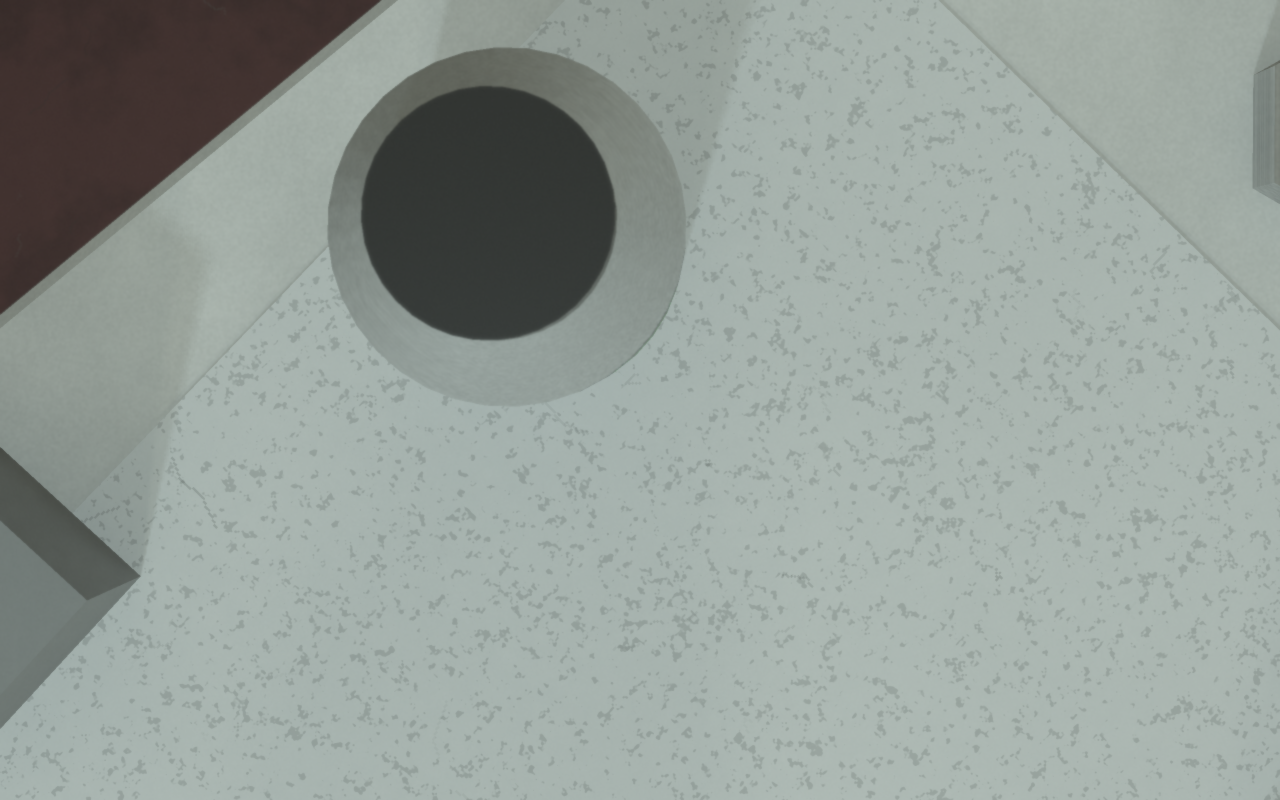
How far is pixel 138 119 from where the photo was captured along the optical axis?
1288 millimetres

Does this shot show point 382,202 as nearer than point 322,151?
Yes

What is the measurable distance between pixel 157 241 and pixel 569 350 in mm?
129

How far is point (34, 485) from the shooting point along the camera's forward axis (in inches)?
18.38

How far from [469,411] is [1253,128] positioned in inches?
5.38

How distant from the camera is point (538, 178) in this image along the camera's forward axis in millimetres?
337

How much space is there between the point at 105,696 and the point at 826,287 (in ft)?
0.448

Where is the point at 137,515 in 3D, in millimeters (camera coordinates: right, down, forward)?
(-83, 19, 471)

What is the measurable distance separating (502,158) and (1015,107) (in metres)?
0.155

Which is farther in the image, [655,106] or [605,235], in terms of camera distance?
[655,106]

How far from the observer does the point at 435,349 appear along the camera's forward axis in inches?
14.34

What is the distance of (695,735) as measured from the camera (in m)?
0.472

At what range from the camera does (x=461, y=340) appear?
35.8cm

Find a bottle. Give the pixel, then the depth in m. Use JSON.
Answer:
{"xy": [507, 227], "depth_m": 0.337}

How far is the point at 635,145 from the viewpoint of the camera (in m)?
0.368

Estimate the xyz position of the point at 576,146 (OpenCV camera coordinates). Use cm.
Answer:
(-0.7, -3.0, 33.7)

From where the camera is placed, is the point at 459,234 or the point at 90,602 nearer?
the point at 459,234

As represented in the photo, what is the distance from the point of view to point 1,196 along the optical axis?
4.231 ft
